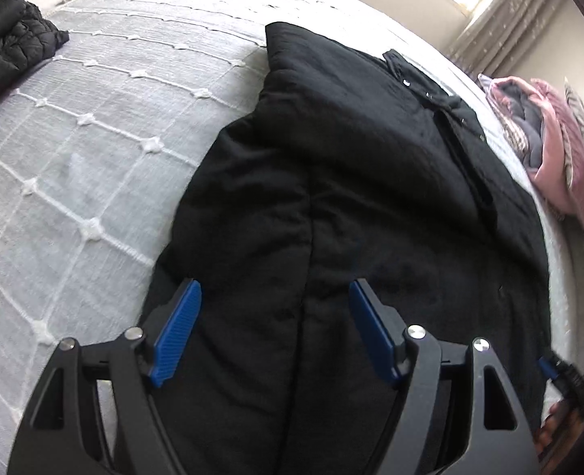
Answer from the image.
Camera distance of the bed at pixel x=81, y=147?
a) 12.1 cm b) 8.6 cm c) 6.1 cm
a) 12.1 cm
Say which is nearer to the lens: the surface at x=370, y=238 or the surface at x=84, y=252.
a) the surface at x=370, y=238 b) the surface at x=84, y=252
b) the surface at x=84, y=252
How far does the camera sit from the surface at x=264, y=34?
a) 40.8 cm b) 25.6 cm
b) 25.6 cm
What distance separates the surface at x=273, y=23 from the camera?
a) 7.7 cm b) 4.5 cm c) 13.1 cm d) 22.2 cm
d) 22.2 cm
Compare the depth of the surface at x=285, y=200 and the surface at x=413, y=170. Which is farther?
a) the surface at x=285, y=200 b) the surface at x=413, y=170
b) the surface at x=413, y=170
